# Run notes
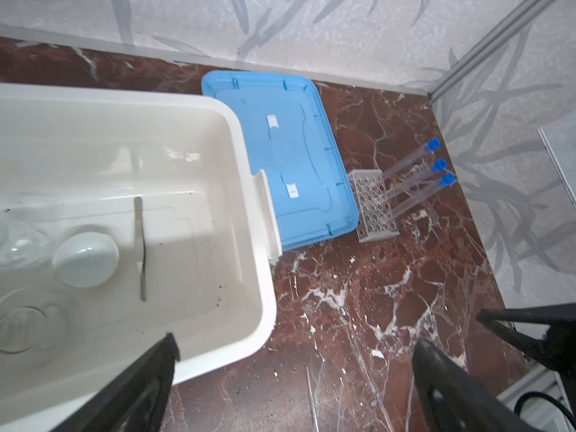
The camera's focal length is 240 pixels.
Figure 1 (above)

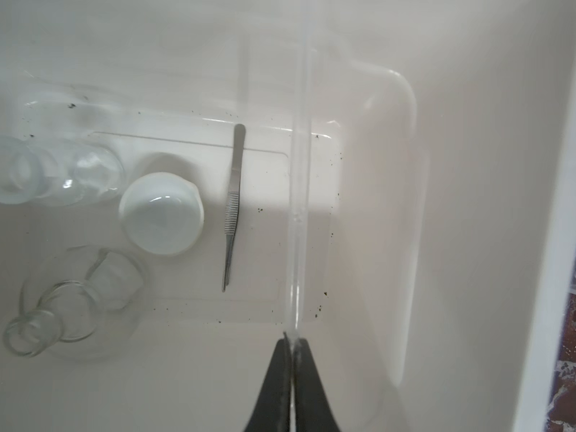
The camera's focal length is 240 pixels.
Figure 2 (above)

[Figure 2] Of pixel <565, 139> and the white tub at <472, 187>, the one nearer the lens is pixel <565, 139>.
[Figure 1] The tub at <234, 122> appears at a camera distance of 25.8 cm.
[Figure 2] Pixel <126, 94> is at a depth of 21.1 cm.
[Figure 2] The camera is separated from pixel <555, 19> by 7.3 cm.
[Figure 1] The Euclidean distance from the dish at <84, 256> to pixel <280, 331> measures 28.3 cm.
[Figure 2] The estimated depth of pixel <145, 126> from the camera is 21.9 cm.
